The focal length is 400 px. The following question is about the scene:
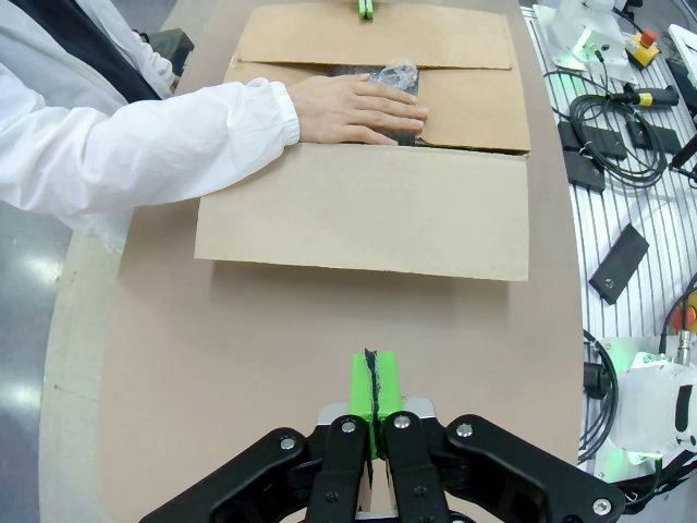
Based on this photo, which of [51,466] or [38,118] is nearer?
[38,118]

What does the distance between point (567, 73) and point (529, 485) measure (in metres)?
0.905

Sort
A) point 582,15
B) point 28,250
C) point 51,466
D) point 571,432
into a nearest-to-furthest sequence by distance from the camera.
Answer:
point 571,432 < point 582,15 < point 51,466 < point 28,250

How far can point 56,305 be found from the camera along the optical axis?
4.725ft

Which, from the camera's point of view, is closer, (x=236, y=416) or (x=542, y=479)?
(x=542, y=479)

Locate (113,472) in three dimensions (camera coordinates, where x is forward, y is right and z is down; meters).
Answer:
(0.393, -0.298, 0.264)

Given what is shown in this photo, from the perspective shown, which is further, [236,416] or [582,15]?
[582,15]

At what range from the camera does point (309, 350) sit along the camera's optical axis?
428 millimetres

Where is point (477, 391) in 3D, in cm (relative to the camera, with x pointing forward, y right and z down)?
(40.1, 14.3, 13.7)

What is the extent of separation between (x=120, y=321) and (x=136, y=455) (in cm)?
17.3

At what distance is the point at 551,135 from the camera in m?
0.491

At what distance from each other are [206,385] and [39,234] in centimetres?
183.3

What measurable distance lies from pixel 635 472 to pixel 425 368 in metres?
0.438

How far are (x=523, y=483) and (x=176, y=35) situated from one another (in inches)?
68.83

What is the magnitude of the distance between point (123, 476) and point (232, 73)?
0.524 meters

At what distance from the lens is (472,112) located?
1.289 feet

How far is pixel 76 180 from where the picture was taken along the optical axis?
309 mm

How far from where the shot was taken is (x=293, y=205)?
0.381m

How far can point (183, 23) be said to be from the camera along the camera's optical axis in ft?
6.428

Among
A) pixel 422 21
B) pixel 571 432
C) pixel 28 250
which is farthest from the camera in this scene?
pixel 28 250

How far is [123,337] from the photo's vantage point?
44.5 cm

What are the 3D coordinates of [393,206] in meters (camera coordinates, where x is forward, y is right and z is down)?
(0.375, 0.045, -0.057)

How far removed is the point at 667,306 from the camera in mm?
540
